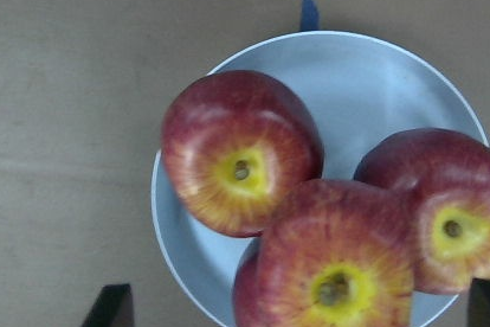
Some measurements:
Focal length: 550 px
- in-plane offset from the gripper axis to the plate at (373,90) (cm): 5.0 to the right and 4.9 up
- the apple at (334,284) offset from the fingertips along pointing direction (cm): 3.5
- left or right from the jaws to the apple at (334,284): right
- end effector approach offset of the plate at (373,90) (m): 0.139
